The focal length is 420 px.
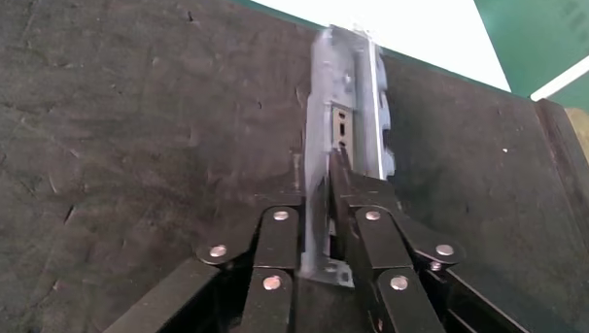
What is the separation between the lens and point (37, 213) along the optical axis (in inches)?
5.68

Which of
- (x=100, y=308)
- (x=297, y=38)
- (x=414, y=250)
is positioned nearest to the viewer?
(x=414, y=250)

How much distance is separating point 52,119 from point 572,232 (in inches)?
11.46

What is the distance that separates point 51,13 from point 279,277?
16.0cm

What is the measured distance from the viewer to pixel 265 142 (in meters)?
0.198

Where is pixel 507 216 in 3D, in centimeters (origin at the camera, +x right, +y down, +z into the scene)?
(12.5, 2.9, 24.7)

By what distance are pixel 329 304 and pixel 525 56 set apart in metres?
1.721

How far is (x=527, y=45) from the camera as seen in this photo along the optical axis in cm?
161.5

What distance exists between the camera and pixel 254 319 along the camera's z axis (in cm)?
8.4

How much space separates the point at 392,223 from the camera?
0.116 meters

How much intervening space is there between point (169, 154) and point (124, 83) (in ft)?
0.123

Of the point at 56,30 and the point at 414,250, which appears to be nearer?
the point at 414,250

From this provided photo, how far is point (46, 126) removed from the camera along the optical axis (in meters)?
0.158

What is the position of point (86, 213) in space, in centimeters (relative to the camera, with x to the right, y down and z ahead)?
(-7.5, 1.7, 15.1)

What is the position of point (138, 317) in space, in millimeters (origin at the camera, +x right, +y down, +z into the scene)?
(-32, 31, 86)

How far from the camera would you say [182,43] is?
202mm

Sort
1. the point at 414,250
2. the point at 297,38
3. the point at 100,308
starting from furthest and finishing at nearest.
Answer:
the point at 297,38, the point at 100,308, the point at 414,250

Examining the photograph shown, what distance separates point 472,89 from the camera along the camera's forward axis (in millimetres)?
293

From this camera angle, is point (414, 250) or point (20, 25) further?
point (20, 25)

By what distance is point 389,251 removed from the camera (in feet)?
0.339

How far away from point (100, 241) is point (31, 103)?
0.199ft

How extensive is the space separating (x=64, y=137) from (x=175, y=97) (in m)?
0.048

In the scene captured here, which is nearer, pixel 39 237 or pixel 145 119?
pixel 39 237
